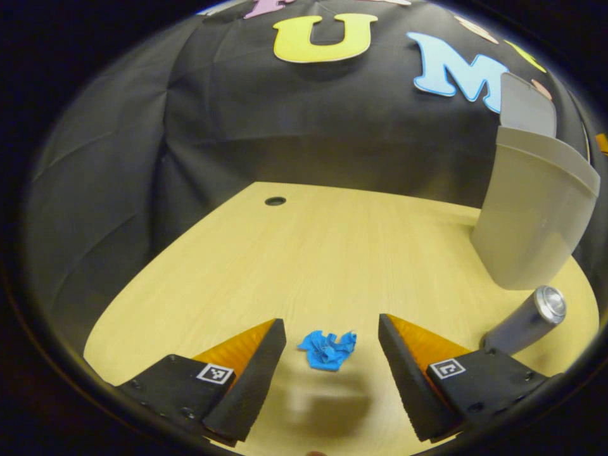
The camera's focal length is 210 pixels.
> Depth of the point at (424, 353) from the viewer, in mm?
About 74 millimeters.
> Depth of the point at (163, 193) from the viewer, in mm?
About 727 millimeters.
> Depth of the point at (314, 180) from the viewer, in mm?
About 612 millimeters.
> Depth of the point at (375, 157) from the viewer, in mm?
About 520 millimeters.
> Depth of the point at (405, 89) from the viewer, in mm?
About 382 millimeters.
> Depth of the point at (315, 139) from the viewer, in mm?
About 537 millimeters.
